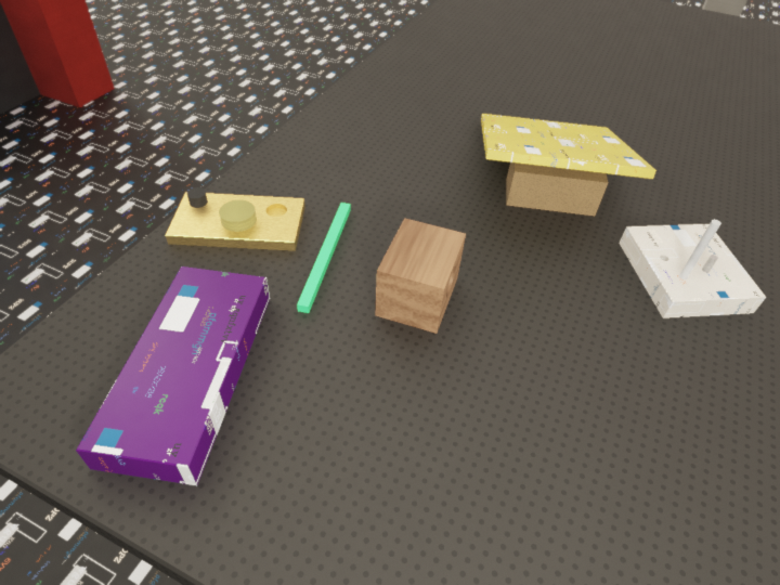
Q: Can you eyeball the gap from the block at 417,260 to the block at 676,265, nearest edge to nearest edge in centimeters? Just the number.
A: 16.6
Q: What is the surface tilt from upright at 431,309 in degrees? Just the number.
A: 0
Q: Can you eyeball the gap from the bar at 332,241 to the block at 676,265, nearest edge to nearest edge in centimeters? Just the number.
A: 26.3
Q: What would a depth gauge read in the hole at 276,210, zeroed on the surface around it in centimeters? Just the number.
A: 0.5
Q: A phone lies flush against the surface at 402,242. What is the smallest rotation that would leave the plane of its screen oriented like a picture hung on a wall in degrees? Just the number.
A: 90
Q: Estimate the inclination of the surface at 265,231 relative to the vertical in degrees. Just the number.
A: 90
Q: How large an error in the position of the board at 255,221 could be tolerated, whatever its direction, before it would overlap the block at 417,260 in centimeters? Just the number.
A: 9.4
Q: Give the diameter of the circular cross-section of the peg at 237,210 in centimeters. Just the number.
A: 3.2
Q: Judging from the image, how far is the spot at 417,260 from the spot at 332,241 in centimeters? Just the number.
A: 10.9
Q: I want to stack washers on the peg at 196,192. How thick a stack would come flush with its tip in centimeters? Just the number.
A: 1.1
